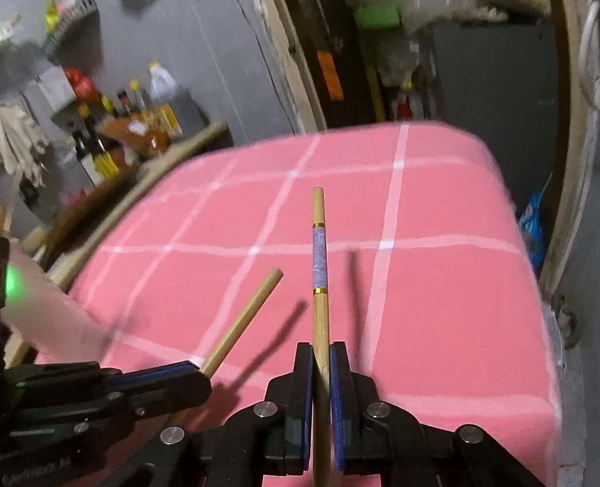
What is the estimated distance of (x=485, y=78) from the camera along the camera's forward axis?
735mm

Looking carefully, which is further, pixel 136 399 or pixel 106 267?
pixel 106 267

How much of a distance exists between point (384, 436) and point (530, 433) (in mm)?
85

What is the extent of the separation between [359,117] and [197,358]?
1410 millimetres

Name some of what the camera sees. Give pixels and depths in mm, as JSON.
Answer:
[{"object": "banded chopstick", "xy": [319, 250], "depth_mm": 150}]

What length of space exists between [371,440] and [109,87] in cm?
117.1

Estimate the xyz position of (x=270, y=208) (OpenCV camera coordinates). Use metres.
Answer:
(-0.028, -0.033, 0.279)

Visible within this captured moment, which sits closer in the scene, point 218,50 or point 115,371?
point 115,371

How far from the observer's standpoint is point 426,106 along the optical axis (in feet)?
4.576

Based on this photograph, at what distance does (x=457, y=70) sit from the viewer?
757 millimetres

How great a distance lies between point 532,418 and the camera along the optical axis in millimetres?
86

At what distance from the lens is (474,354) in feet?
0.402

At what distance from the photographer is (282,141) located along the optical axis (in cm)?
39.8

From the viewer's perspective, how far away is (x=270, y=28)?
0.576m

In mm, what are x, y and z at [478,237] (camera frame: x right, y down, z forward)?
(117, -7, 173)

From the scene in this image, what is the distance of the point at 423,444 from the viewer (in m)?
0.058

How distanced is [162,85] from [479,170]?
0.783 meters

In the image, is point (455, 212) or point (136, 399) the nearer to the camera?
point (136, 399)
